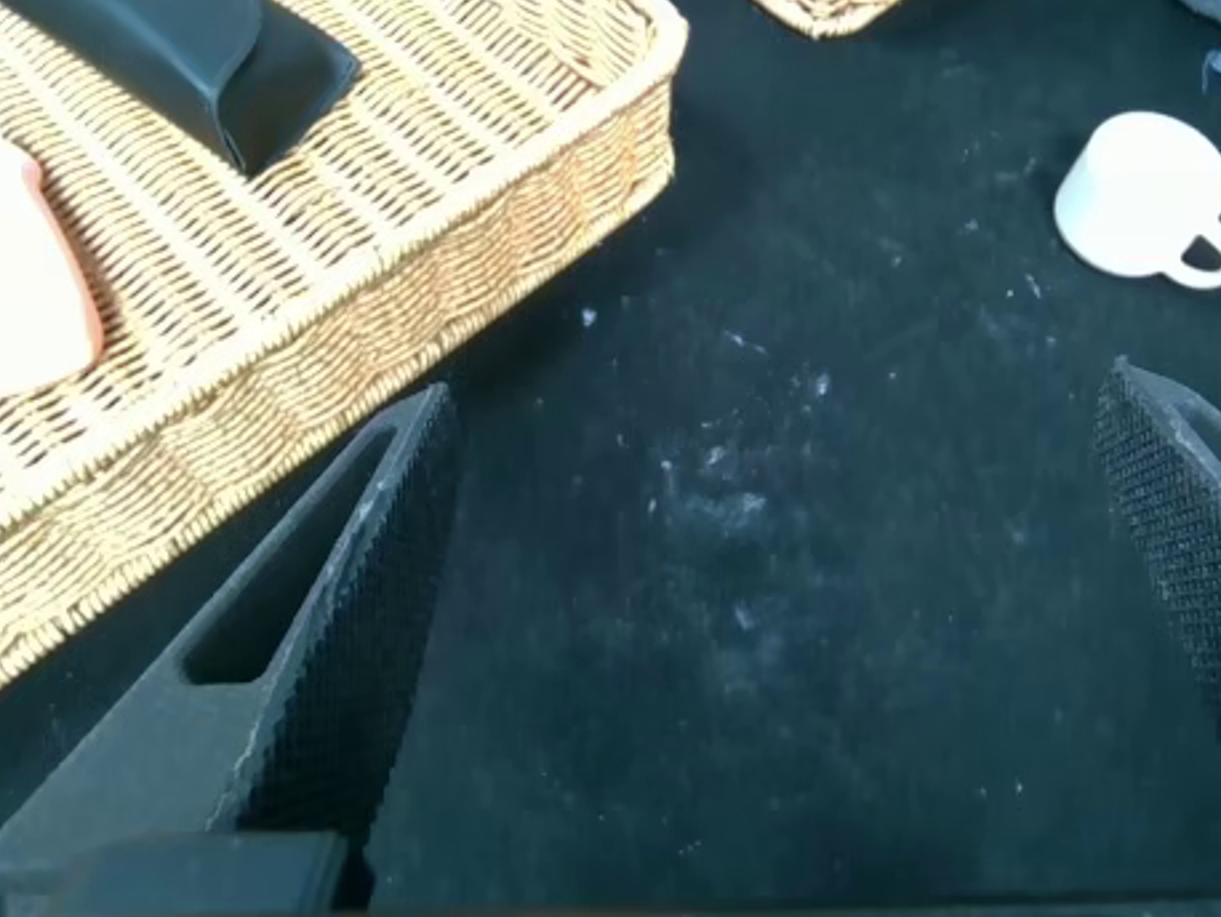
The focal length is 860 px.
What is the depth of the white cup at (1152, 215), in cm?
33.2
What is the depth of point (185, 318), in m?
0.30
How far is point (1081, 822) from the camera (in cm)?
26.2
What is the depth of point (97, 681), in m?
0.26
